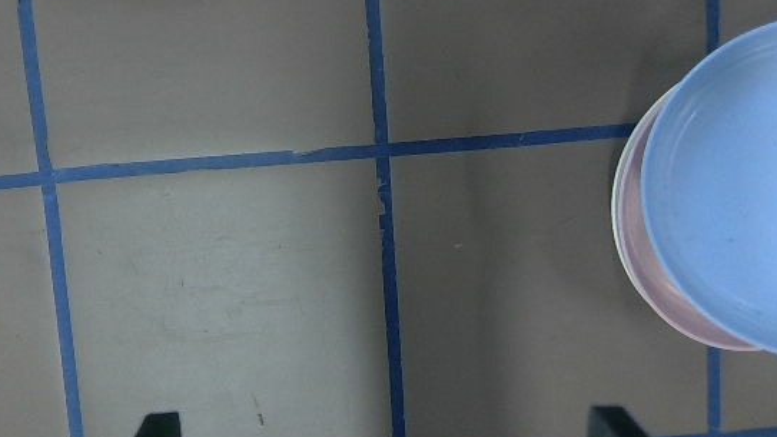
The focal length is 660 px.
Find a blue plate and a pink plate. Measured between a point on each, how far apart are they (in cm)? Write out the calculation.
Blue plate: pixel (711, 184), depth ~ 47.4 cm
Pink plate: pixel (641, 262), depth ~ 47.2 cm
Difference across the image ~ 7.6 cm
Depth difference = 47.4 - 47.2 = 0.2 cm
Distance = sqrt(difference across the image**2 + depth difference**2) = sqrt(7.6**2 + 0.2**2) = 7.6 cm
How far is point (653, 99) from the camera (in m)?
0.479
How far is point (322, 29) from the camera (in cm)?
46.9
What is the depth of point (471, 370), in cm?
49.9
